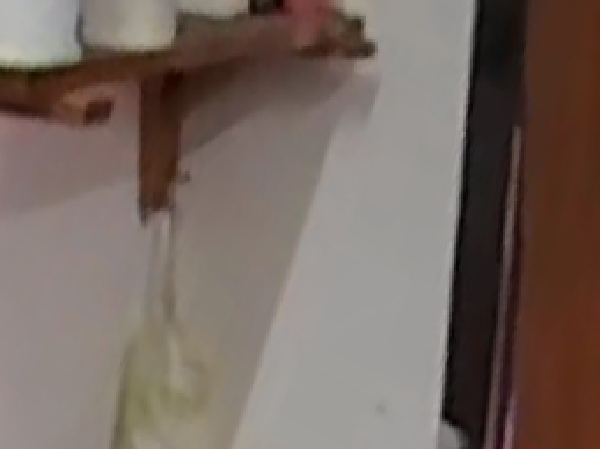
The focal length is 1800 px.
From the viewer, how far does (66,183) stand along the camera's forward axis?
5.005 ft

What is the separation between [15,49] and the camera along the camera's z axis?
1.110 m

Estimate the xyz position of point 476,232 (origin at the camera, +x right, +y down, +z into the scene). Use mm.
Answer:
(157, 7, 1620)

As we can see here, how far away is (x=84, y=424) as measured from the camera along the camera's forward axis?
66.72 inches

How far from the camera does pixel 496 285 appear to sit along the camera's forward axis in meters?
1.638

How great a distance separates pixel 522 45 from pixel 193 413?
507mm

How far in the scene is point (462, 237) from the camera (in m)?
1.633

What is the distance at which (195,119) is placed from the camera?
5.369ft

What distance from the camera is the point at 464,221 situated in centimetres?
162.1

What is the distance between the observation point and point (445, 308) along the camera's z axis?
5.457 ft

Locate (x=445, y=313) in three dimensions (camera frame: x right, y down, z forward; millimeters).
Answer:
(134, 82, 1664)

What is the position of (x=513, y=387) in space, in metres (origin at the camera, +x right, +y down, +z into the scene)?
(0.198, 0.152, 1.685)

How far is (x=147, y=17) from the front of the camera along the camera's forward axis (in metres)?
1.199

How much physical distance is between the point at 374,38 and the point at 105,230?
0.297 metres
